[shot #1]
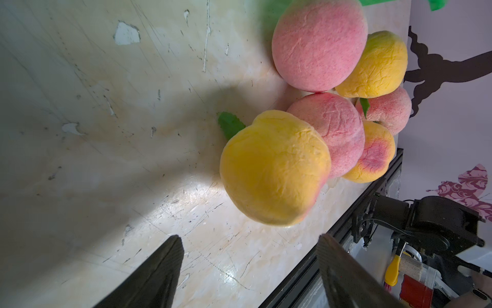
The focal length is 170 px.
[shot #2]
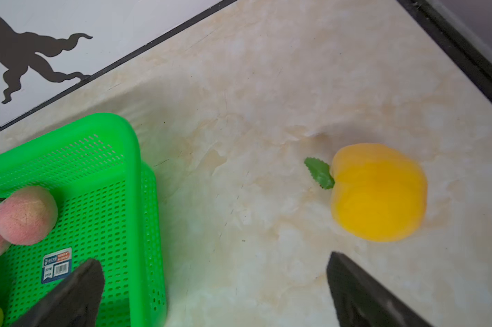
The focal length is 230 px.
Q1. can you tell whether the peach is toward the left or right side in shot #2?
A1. Left

